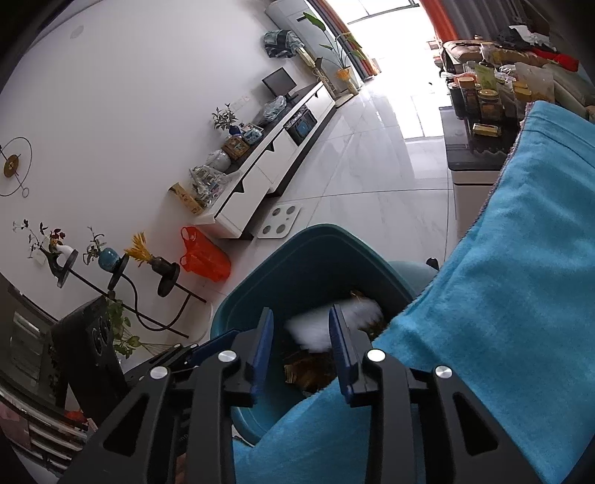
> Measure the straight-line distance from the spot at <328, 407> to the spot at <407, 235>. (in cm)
about 92.4 centimetres
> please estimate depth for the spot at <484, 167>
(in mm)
about 429 millimetres
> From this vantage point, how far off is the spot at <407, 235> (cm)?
about 89.1 centimetres
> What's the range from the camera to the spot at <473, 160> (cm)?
about 46.2 centimetres
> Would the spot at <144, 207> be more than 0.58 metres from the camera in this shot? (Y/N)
Y
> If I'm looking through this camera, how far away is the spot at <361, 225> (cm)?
about 106.6 centimetres
